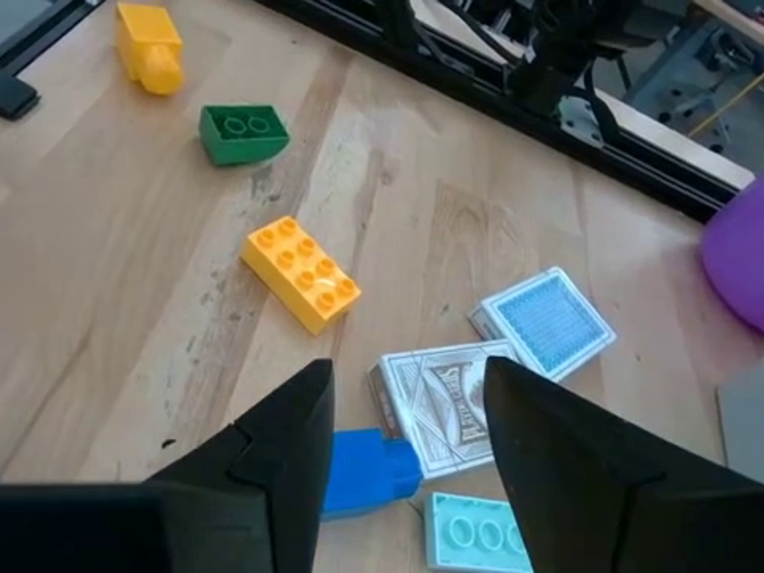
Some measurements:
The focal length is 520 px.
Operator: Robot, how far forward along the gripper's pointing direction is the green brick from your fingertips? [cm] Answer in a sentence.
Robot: The fingertips would draw even with the green brick after a forward move of 23.9 cm.
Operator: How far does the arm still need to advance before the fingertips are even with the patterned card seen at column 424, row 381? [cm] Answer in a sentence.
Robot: To be level with the patterned card seen at column 424, row 381, the gripper must still advance 14.0 cm.
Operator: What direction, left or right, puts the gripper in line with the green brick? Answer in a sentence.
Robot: Compared with the jaws, the green brick is off to the left.
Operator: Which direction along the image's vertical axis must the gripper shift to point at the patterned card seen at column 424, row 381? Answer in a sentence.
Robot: In the wrist camera image, pointing straight at the patterned card seen at column 424, row 381 requires the gripper to move down.
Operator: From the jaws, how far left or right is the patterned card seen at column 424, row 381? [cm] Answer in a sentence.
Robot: The lateral offset of the patterned card seen at column 424, row 381 from the gripper fingertips is 2.3 cm right.
